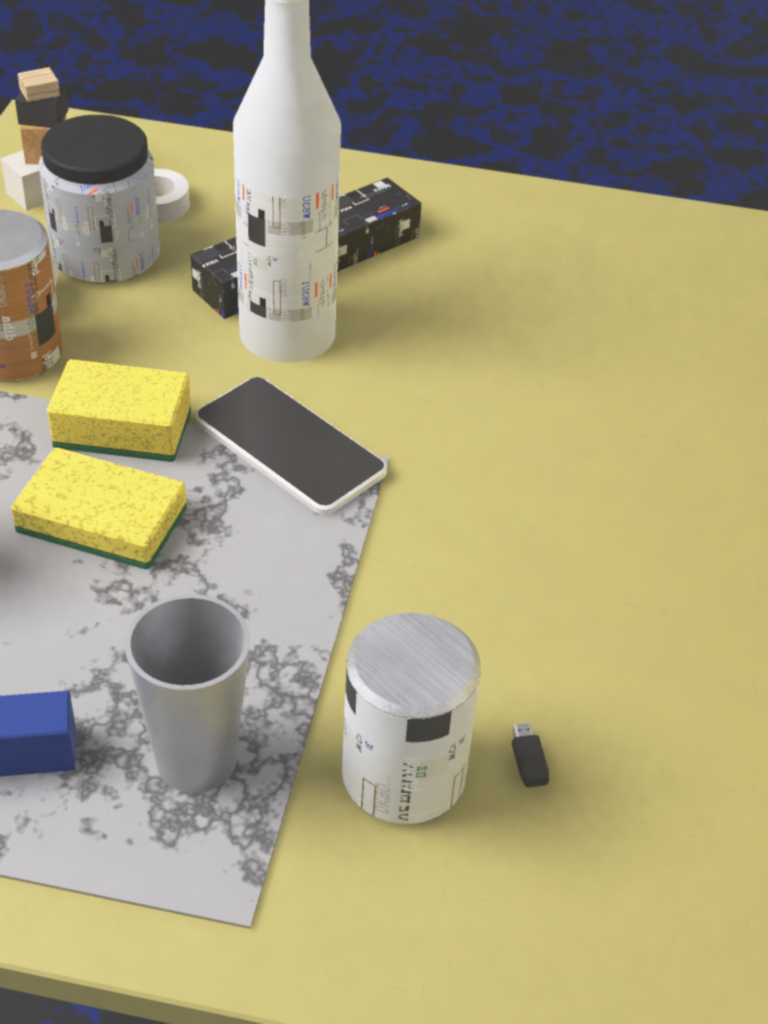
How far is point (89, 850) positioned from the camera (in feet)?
2.823

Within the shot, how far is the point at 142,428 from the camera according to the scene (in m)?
1.067

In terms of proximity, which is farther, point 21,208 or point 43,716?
point 21,208

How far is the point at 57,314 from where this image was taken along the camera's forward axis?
3.751 feet

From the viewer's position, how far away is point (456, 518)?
3.494ft

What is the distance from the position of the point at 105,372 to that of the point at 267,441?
127 millimetres

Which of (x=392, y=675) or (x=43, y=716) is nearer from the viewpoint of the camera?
(x=392, y=675)

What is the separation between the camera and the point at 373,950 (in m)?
0.828

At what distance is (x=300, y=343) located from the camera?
1166mm

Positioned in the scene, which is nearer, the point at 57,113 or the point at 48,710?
the point at 48,710

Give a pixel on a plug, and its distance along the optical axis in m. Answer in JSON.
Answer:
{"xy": [529, 756], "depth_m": 0.911}

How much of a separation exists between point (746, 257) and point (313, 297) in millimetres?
403

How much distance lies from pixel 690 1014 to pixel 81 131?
0.796 m

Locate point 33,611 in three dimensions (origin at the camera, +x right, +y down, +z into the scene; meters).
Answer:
(-0.227, 0.065, 0.984)

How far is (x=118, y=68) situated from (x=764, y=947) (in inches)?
106.23

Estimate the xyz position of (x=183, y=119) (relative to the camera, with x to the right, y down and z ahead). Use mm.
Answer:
(-399, -782, 3022)

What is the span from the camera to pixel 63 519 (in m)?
1.008

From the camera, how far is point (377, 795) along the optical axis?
86.6cm

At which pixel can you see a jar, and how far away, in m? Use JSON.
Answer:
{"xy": [99, 198], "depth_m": 1.173}
